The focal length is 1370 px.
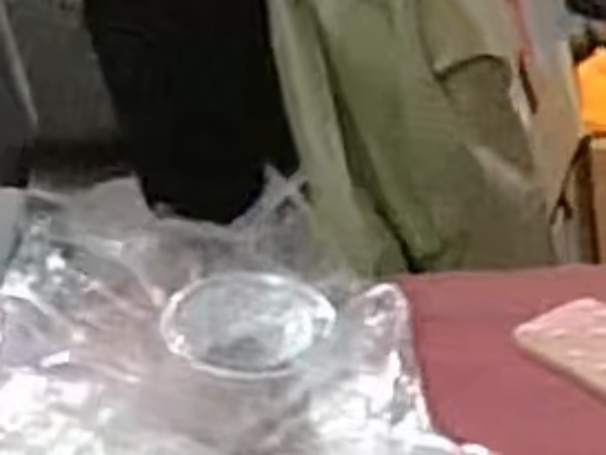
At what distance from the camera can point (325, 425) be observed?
36.70 inches

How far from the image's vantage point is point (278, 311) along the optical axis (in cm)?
97.9

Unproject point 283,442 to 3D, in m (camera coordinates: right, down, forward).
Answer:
(-0.012, 0.141, 0.915)

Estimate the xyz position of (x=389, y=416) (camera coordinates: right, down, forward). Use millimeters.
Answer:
(60, 129, 950)

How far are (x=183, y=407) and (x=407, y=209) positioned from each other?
61.3 cm

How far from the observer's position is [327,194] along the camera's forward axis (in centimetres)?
152.9

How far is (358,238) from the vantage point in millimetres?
1537

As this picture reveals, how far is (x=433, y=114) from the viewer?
4.789 ft

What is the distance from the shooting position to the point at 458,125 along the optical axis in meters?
1.457

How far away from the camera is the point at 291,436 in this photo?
0.920 metres

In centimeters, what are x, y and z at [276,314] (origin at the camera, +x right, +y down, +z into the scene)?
(-1.8, 6.0, 97.7)

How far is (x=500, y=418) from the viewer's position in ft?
3.183

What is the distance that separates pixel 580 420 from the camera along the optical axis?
0.963 meters

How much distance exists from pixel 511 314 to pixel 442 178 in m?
0.382
